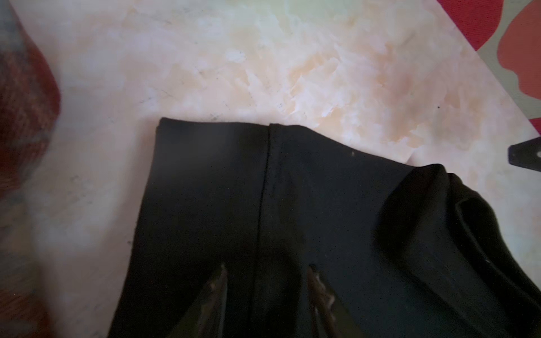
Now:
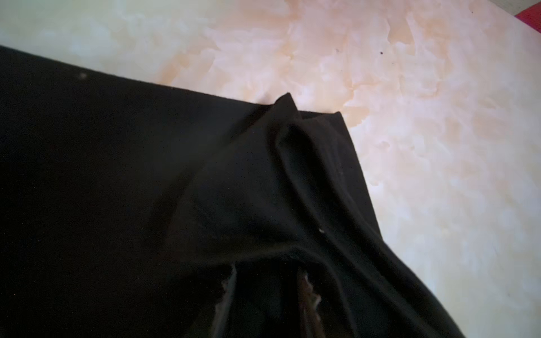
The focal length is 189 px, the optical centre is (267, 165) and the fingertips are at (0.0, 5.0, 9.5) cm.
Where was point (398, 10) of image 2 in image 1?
[454, 82]
